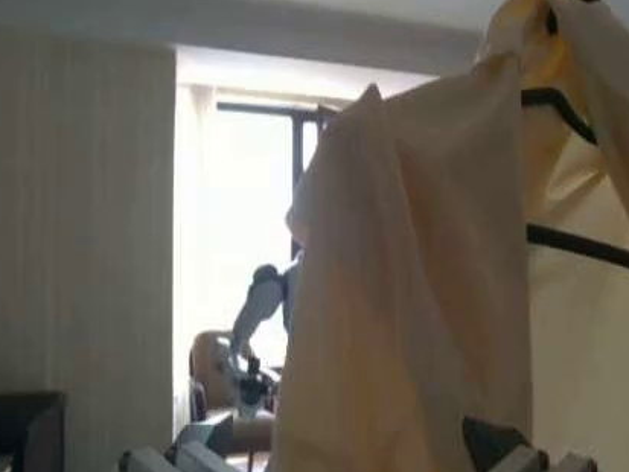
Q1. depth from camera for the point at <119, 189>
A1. 323.6 centimetres

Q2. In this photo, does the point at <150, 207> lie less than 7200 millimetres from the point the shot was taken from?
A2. yes

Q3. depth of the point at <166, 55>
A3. 336.8 centimetres

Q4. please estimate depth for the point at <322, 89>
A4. 395.6 centimetres

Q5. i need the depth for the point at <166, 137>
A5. 334.5 centimetres

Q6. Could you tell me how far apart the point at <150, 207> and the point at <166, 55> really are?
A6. 77.5 centimetres

